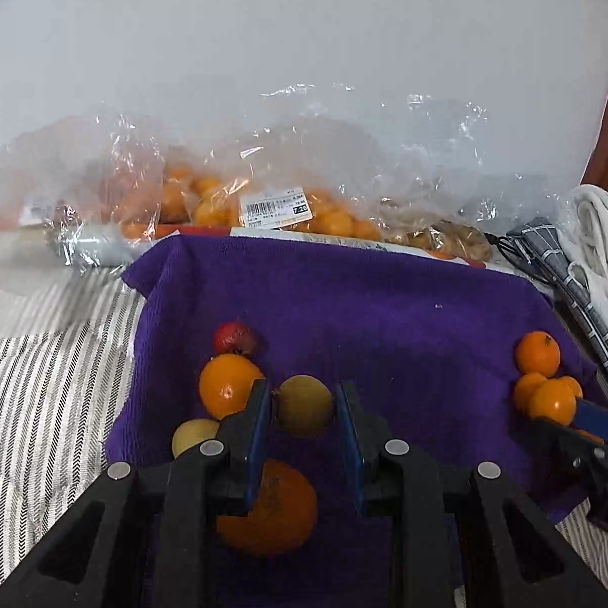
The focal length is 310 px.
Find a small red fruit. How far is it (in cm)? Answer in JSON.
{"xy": [233, 337], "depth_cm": 15.3}
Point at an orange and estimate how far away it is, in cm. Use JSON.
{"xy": [281, 520], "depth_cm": 8.7}
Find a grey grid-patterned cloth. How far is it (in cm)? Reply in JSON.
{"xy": [537, 239], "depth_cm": 30.0}
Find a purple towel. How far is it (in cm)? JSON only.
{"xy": [426, 334], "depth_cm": 21.2}
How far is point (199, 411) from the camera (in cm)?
13.6
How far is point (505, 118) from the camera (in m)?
0.304
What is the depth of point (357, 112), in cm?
26.0
